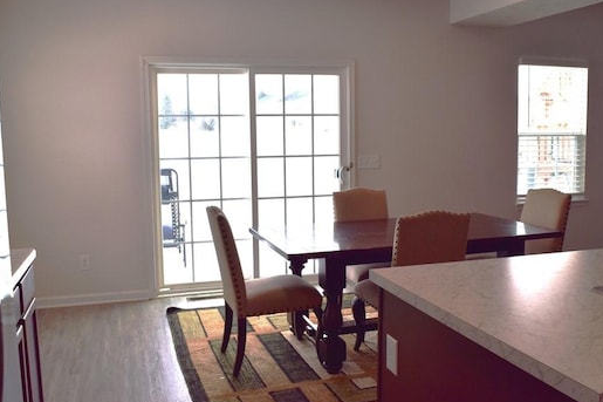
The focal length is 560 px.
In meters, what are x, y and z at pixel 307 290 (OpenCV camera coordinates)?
(0.03, 0.50, 3.18)

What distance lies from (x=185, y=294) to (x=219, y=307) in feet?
1.63

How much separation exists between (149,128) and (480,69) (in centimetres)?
313

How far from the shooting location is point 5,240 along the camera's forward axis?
1383 millimetres

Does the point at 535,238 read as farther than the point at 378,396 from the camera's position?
Yes

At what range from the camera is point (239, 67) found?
4625 millimetres

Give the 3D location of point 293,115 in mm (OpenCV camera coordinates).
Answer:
(-72, -750, 4867)

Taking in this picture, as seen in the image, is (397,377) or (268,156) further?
(268,156)

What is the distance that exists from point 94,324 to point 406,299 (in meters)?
3.06

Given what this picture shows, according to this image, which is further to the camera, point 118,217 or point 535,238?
point 118,217

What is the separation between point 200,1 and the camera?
447cm

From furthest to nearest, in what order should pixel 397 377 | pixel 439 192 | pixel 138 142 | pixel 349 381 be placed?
pixel 439 192
pixel 138 142
pixel 349 381
pixel 397 377

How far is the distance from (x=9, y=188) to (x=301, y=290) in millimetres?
2554

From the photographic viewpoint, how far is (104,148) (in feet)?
14.4

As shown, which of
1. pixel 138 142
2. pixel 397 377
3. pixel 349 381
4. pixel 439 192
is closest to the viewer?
pixel 397 377

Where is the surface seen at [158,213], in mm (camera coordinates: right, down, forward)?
(-1192, 106, 4653)

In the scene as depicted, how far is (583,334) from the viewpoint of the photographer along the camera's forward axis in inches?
49.7

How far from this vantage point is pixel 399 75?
5.06 metres

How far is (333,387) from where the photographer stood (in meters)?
2.98

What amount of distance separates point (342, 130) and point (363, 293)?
208cm

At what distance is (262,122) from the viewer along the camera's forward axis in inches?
188

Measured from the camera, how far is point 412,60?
16.7 ft

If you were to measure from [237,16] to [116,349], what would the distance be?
108 inches
